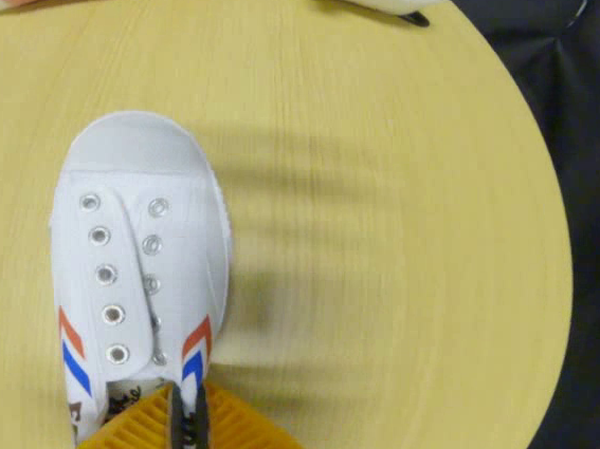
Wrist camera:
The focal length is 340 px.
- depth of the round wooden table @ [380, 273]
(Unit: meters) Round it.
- ~0.19 meters.
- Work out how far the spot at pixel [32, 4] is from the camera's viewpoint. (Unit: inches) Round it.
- ~8 inches.
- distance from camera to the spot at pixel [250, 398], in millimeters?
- ~149 millimeters.
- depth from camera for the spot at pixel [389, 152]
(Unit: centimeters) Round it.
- ~23 centimeters.
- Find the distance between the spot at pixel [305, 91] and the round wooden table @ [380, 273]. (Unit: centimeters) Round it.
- ~15 centimeters.
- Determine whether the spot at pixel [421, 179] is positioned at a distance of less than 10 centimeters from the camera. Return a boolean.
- False
